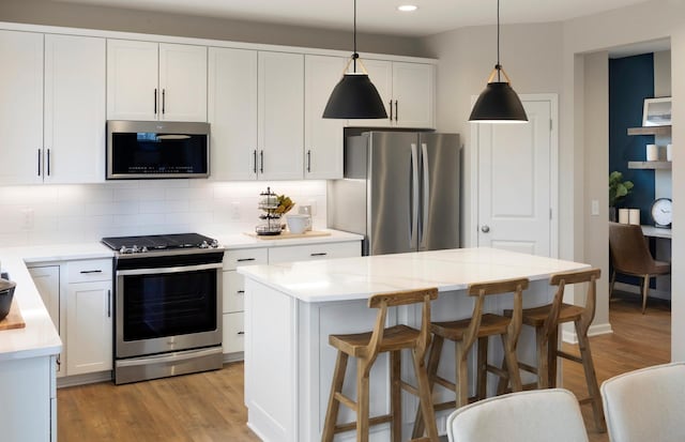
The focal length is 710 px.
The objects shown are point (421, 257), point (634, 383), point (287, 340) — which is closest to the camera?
point (634, 383)

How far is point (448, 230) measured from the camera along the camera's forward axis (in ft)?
19.5

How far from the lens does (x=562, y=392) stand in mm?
1948

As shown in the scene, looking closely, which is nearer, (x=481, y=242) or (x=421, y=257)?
(x=421, y=257)

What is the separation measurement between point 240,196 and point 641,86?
15.3 ft

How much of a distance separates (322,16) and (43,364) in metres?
3.90

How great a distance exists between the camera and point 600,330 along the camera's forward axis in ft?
20.0

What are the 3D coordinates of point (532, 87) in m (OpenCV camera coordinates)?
(1.55, -1.09, 5.77)

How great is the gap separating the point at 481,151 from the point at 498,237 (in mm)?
735

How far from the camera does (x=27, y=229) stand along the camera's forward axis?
4.98 meters

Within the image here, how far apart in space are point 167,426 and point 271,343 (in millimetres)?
933

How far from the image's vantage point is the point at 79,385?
475 centimetres

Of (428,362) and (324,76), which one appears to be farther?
(324,76)

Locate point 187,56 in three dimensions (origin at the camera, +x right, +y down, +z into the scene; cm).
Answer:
(-113, -120, 515)

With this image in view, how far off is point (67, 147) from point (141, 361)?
154 centimetres

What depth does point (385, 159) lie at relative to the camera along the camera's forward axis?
5.58 metres

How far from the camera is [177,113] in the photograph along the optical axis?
5.14 meters

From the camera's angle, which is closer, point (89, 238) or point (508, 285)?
point (508, 285)

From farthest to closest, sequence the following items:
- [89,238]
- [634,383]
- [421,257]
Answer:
[89,238]
[421,257]
[634,383]

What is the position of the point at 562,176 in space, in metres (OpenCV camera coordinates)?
(1.78, -0.36, 5.71)

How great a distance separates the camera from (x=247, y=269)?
3.81m

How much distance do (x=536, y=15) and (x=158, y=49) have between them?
289 cm

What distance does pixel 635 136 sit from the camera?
7.78 meters
